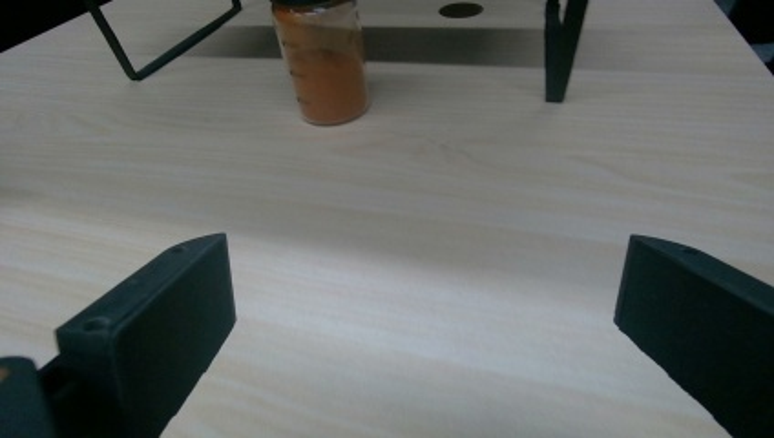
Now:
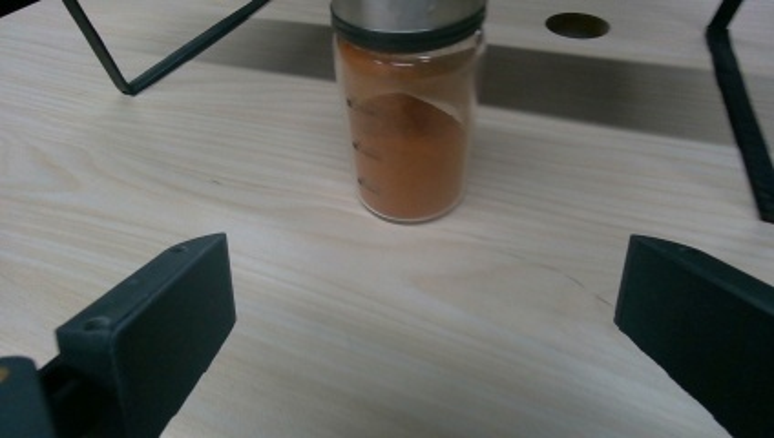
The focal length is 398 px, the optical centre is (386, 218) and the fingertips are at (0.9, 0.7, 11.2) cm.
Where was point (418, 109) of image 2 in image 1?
[325, 42]
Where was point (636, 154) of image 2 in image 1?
[481, 78]
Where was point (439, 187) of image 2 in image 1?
[346, 95]
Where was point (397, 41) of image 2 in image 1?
out of view
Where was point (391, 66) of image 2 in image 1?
[305, 16]
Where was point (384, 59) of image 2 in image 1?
[300, 10]
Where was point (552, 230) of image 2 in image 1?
[420, 119]
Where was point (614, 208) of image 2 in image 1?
[459, 105]
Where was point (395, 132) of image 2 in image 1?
[313, 59]
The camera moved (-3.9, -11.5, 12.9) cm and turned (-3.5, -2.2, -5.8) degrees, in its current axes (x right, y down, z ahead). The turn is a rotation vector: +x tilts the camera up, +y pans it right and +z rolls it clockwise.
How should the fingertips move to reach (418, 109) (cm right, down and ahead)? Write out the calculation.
In image 1: (325, 42)
Lens distortion: small
With the camera's turn undone = (325, 42) rotated by (3.5, 2.2, 5.8) degrees = (359, 8)
Shift in y = 8 - 109 = -101 px
Pixels from centre = 8 - 218 = -210 px
Depth = (focal length * move down - pixels from centre * move ahead) / shift = (398 * (-11.5) - (-210) * 12.9) / (-101) = (-4577 - (-2709)) / (-101) = -1868 / (-101) = 18.5 cm
Right of the camera = (x - centre x) * depth / focal length = (418 - 386) * 18.5 / 398 = 1.5 cm
Down from the camera = (y - centre y) * depth / focal length = (109 - 218) * 18.5 / 398 = -5.1 cm
From the fingertips = (right, down, depth) - fingertips = (1.5, -5.1, 18.5) - (0.9, 0.7, 11.2) = (0.6, -5.8, 7.3) cm
Would closing now pinch that exact spot? no
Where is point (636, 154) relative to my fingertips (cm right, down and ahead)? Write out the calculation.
In image 1: (481, 78)
Lens distortion: small
With the camera's turn undone = (481, 78) rotated by (3.5, 2.2, 5.8) degrees = (515, 60)
Shift in x = 515 - 636 = -121 px
Pixels from centre = 515 - 386 = 129 px
Depth = (focal length * move right - pixels from centre * move ahead) / shift = (398 * (-3.9) - 129 * 12.9) / (-121) = (-1552.2 - 1664.1) / (-121) = -3216.3 / (-121) = 26.6 cm
Right of the camera ≈ 16.9 cm
Down from the camera ≈ -4.3 cm
From the fingertips = (right, down, depth) - fingertips = (16.9, -4.3, 26.6) - (0.9, 0.7, 11.2) = (16.0, -5.0, 15.4) cm
Would closing now pinch that exact spot? no
